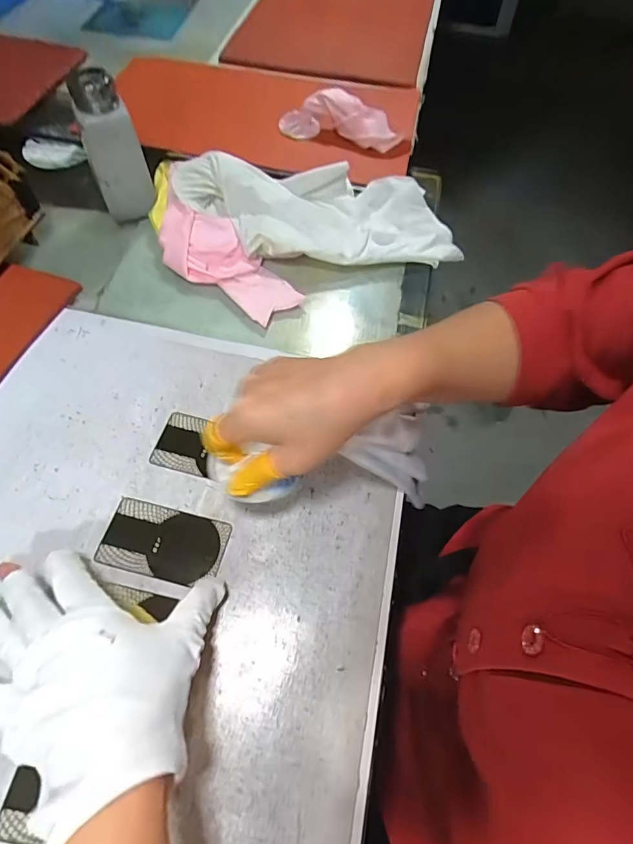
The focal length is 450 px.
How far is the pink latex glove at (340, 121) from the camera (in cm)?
52.2
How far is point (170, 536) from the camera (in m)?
0.317
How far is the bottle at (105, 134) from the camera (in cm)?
44.9
